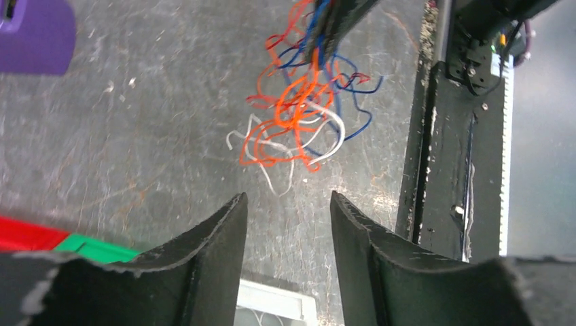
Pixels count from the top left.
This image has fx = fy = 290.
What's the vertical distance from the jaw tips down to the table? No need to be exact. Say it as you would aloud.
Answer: Nineteen centimetres
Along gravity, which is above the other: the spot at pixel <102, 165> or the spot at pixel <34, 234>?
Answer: The spot at pixel <34, 234>
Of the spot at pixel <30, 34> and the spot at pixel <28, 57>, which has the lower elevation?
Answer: The spot at pixel <28, 57>
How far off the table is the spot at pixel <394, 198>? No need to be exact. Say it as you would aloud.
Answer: Zero centimetres
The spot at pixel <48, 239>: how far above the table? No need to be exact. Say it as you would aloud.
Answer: Four centimetres
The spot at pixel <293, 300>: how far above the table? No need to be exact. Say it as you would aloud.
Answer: Three centimetres
